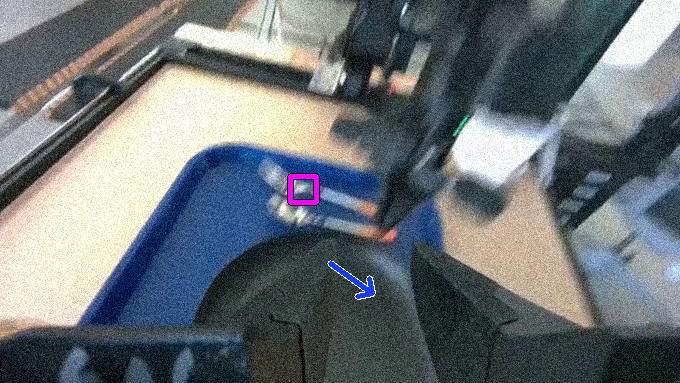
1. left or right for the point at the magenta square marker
Left, that's it.
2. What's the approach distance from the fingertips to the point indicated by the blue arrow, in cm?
24.1 cm along the approach axis.
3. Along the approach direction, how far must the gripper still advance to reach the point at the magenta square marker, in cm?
42.1 cm.
